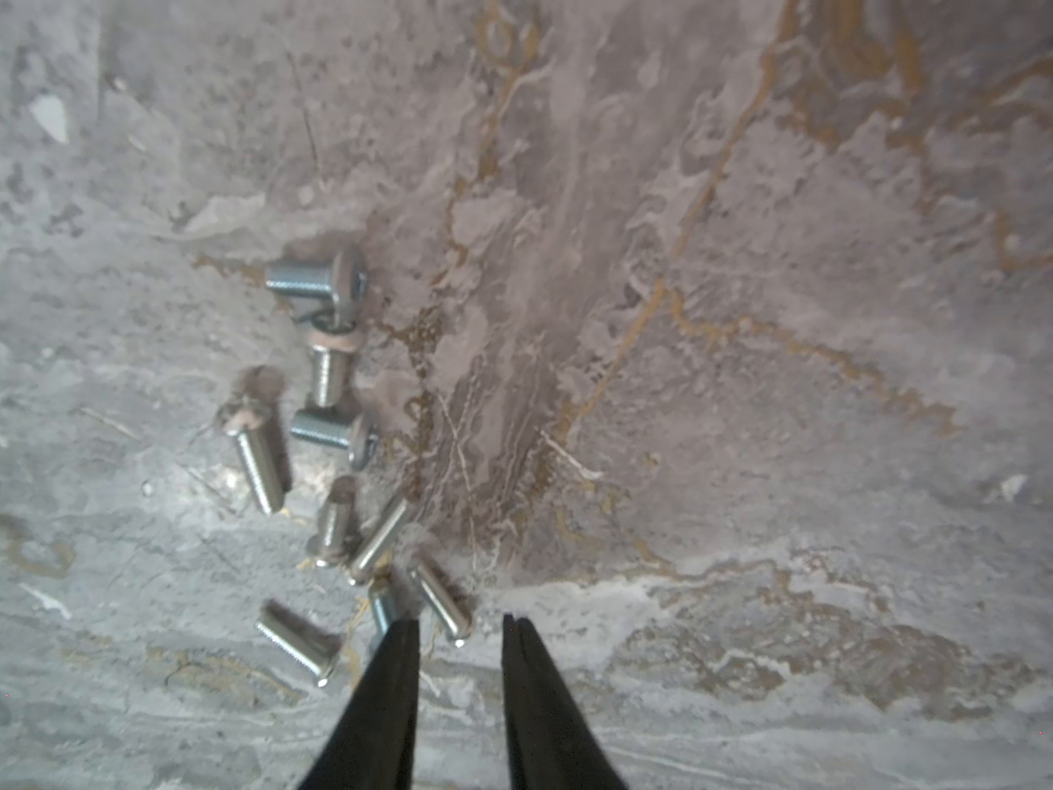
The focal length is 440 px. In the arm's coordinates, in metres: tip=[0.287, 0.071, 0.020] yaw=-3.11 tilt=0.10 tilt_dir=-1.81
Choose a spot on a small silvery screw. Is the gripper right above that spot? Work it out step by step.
Small silvery screw: at (457, 623)
Where the gripper would land: (466, 591)
Gap right in the image ≈ -0.002 m
Gap up in the image ≈ -0.010 m
Image right, in the arm's axes = (cos(yaw), sin(yaw)) = (cos(-3.11), sin(-3.11)) = (-1.000, -0.032)
Image up, in the arm's axes = (-sin(yaw), cos(yaw)) = (0.032, -1.000)
Move = gap right × image right + gap up × image up = -0.002 × (-1.000, -0.032) + (-0.010) × (0.032, -1.000) = (0.002, 0.010) m
Goal = tip + move = (0.287, 0.071) + (0.002, 0.010) = (0.289, 0.081) m
Length of the move = √(0.002² + 0.010²) = 0.010 m
Lined up (within 0.02 m)? 0.010 < 0.02, so yes
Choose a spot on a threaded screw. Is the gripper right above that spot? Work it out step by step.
Threaded screw: at (316, 426)
Where the gripper would land: (466, 591)
Gap right in the image ≈ -0.031 m
Gap up in the image ≈ 0.043 m
Image right, in the arm's axes = (cos(yaw), sin(yaw)) = (cos(-3.11), sin(-3.11)) = (-1.000, -0.032)
Image up, in the arm's axes = (-sin(yaw), cos(yaw)) = (0.032, -1.000)
Move = gap right × image right + gap up × image up = -0.031 × (-1.000, -0.032) + 0.043 × (0.032, -1.000) = (0.032, -0.042) m
Goal = tip + move = (0.287, 0.071) + (0.032, -0.042) = (0.319, 0.029) m
Length of the move = √(0.032² + (-0.042)²) = 0.053 m
Lined up (within 0.02 m)? 0.053 ≥ 0.02, so no
